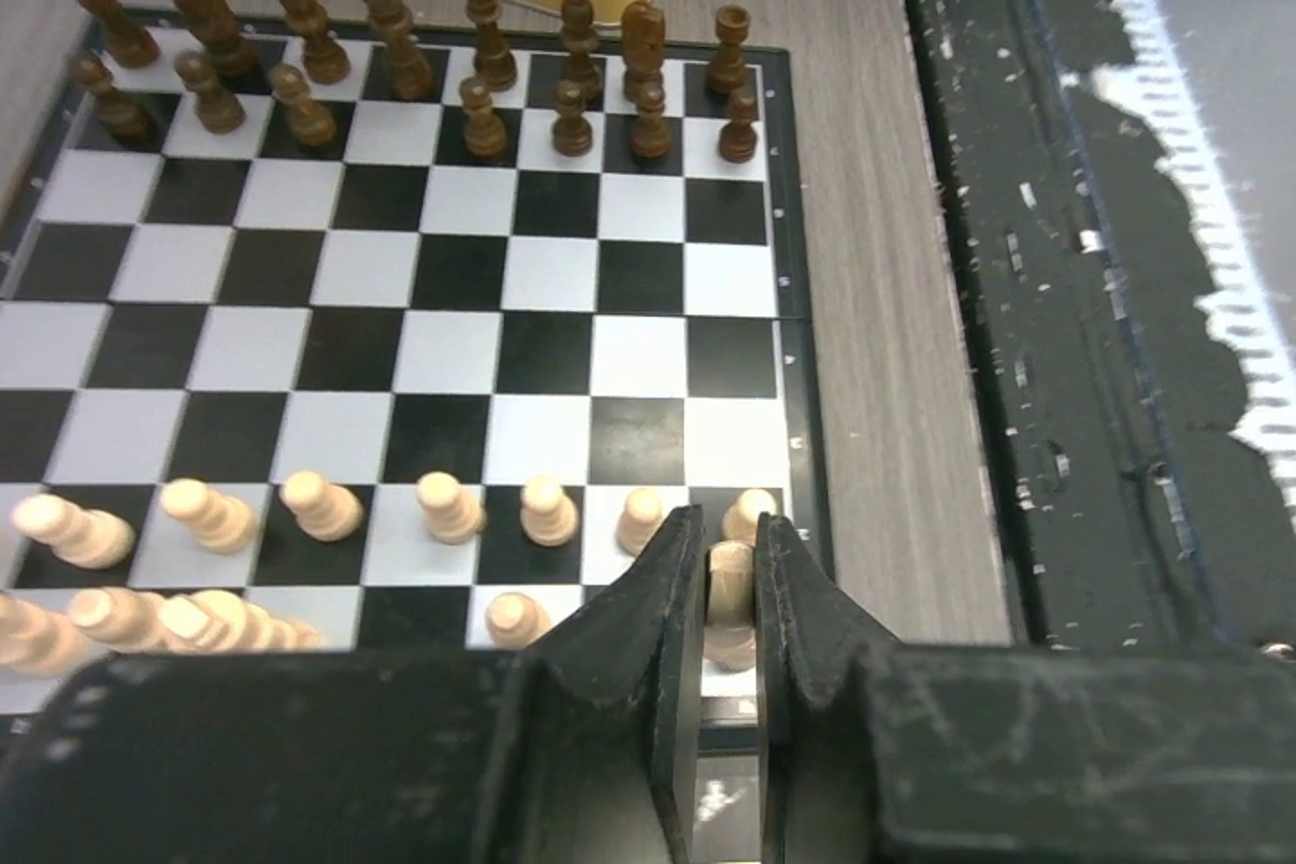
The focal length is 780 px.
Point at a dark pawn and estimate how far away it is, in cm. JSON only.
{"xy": [738, 135], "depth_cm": 29.9}
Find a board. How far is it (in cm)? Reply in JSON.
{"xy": [378, 310], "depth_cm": 26.3}
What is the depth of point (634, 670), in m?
0.07
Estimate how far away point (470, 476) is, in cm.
24.2
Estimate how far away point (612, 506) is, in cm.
24.3
